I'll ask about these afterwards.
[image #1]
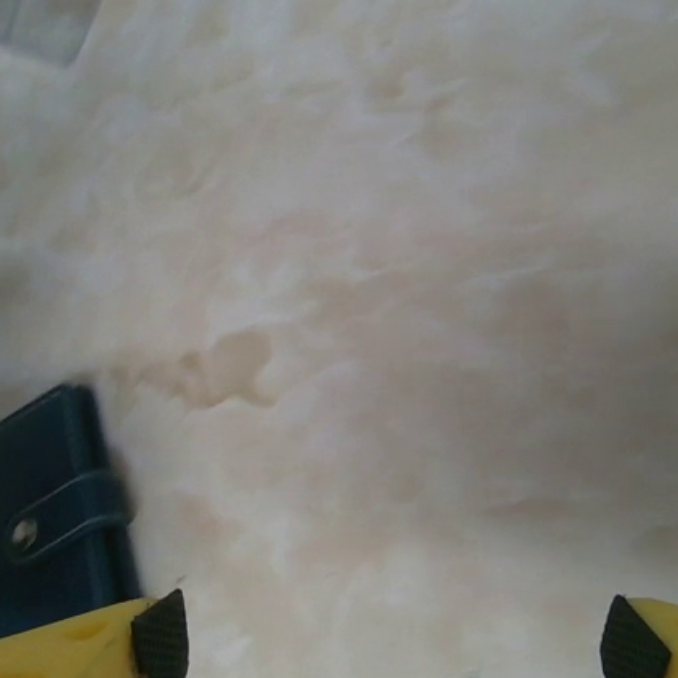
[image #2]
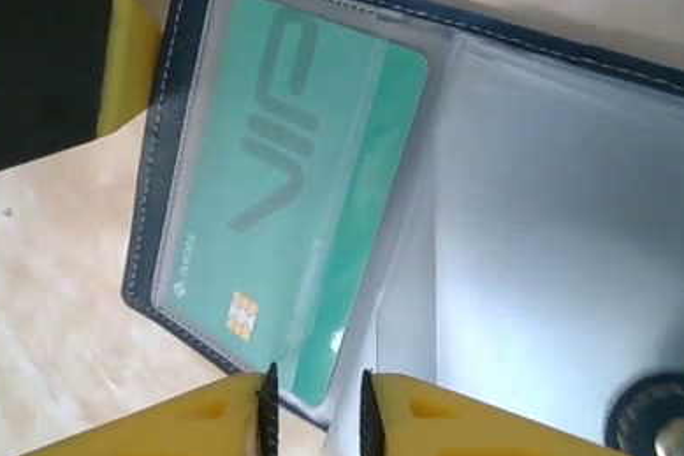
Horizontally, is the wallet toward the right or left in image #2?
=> right
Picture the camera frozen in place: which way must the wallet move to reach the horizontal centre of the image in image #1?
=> right
